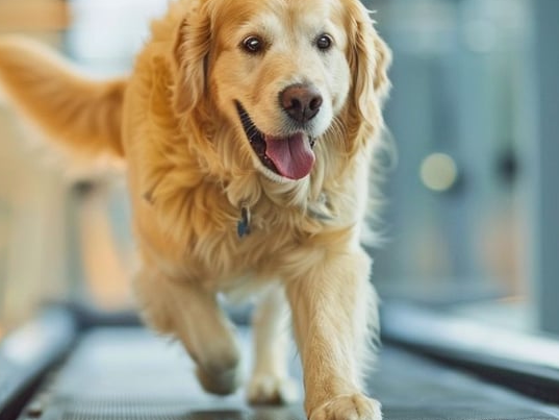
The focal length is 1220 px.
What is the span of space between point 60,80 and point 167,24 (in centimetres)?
71

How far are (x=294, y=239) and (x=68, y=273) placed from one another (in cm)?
355

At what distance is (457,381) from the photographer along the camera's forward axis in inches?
137

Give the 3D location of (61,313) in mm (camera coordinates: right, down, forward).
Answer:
(-979, 464, 5525)

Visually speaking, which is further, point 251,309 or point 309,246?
point 251,309

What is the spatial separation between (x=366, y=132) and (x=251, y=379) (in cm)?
80

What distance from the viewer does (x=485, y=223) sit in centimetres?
593

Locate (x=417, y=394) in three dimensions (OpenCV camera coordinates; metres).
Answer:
(0.35, 0.47, 3.12)

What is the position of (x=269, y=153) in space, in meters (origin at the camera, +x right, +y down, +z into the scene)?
(-0.02, -0.11, 2.41)

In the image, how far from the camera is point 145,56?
111 inches

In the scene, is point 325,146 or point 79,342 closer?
point 325,146

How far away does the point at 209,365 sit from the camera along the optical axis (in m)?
2.79

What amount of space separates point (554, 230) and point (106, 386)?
206 centimetres

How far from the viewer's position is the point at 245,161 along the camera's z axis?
2.53 m

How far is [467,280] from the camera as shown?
19.6 ft

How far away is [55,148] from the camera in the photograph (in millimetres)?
3501

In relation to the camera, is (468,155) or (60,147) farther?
(468,155)

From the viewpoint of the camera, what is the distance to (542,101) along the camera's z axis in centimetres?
470

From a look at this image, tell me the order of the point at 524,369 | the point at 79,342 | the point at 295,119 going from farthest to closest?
1. the point at 79,342
2. the point at 524,369
3. the point at 295,119

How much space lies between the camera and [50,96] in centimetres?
343

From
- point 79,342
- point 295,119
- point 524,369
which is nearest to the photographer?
point 295,119

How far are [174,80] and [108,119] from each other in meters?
0.75

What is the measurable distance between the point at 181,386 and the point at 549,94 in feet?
6.62
